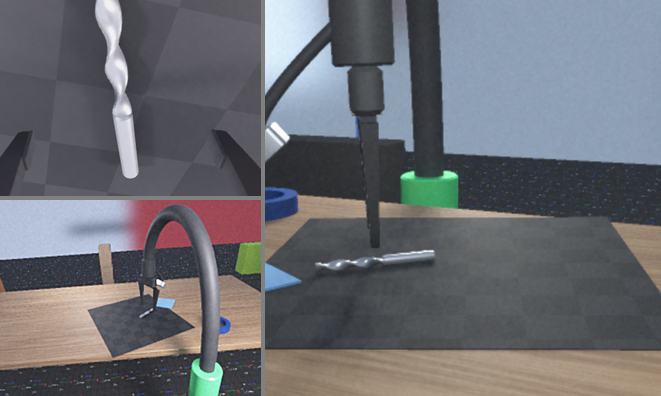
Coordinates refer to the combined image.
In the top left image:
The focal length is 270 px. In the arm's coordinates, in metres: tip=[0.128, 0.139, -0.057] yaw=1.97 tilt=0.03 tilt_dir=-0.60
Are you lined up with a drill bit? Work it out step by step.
Drill bit: pixel (117, 77)
Where the gripper would land: (120, 105)
Offset right in the picture ≈ -0.002 m
Offset up in the picture ≈ 0.016 m
Picture right, in the arm's axes = (cos(yaw), sin(yaw)) = (cos(1.97), sin(1.97)) = (-0.389, 0.921)
Picture up, in the arm's axes = (-sin(yaw), cos(yaw)) = (-0.921, -0.389)
Move = offset right × picture right + offset up × picture up = -0.002 × (-0.389, 0.921) + 0.016 × (-0.921, -0.389) = (-0.014, -0.008) m
Target = tip + move = (0.128, 0.139) + (-0.014, -0.008) = (0.114, 0.131) m
Distance to move = √((-0.014)² + (-0.008)²) = 0.016 m
Lined up (within 0.02 m)? 0.016 < 0.02, so yes
